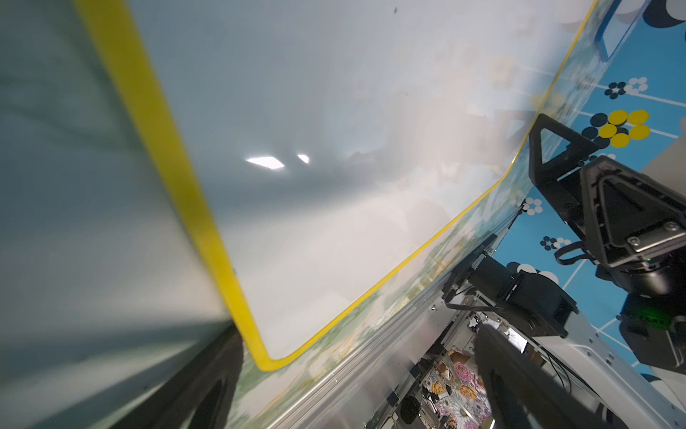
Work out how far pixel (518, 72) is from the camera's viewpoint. The camera is 16.2 cm from pixel (518, 72).
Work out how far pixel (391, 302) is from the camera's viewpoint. The camera is 23.8 cm from pixel (391, 302).
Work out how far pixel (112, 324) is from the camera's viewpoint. The camera is 6.1 cm from pixel (112, 324).
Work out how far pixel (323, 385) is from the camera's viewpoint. The camera is 21.5 cm from pixel (323, 385).
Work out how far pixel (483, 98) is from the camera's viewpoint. The camera is 13.7 cm from pixel (483, 98).
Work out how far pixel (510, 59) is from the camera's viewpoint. The camera is 13.3 cm from pixel (510, 59).
